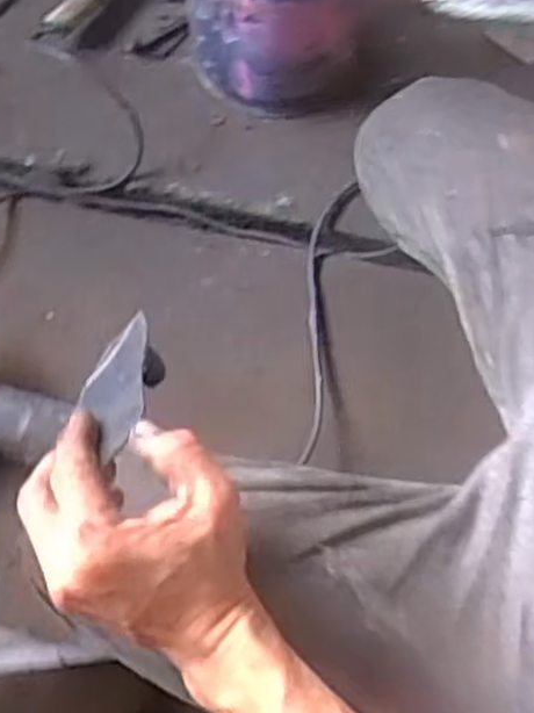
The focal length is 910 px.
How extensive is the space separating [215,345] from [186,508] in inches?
15.62

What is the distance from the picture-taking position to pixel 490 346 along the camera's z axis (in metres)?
0.61

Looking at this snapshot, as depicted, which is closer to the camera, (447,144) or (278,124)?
(447,144)

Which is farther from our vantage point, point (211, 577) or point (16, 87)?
point (16, 87)

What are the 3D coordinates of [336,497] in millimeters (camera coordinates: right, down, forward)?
(40, 83, 536)

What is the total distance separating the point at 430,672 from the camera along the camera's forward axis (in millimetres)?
478

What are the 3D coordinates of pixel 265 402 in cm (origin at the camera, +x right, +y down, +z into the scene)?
(-0.2, 3.9, 78.0)

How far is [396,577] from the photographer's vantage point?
19.50 inches

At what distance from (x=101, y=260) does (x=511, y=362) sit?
15.14 inches

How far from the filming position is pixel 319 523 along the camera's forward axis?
520mm

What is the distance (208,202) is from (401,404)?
254 millimetres

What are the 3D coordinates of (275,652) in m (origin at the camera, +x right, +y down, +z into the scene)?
(0.004, 0.130, 0.402)

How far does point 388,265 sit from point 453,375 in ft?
0.38

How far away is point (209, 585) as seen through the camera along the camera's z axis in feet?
1.32

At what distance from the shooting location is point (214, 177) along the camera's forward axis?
0.83 m

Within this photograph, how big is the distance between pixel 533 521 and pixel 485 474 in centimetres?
4.1

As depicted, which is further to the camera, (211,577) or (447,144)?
(447,144)

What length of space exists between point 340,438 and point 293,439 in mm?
43

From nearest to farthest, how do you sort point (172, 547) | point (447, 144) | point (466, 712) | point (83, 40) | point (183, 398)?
point (172, 547) → point (466, 712) → point (447, 144) → point (183, 398) → point (83, 40)

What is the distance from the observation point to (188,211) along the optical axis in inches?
32.78

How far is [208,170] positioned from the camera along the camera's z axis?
83.3cm

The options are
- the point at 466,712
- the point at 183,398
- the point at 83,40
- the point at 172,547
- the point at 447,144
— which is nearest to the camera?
the point at 172,547

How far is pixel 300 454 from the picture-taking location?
0.77 m
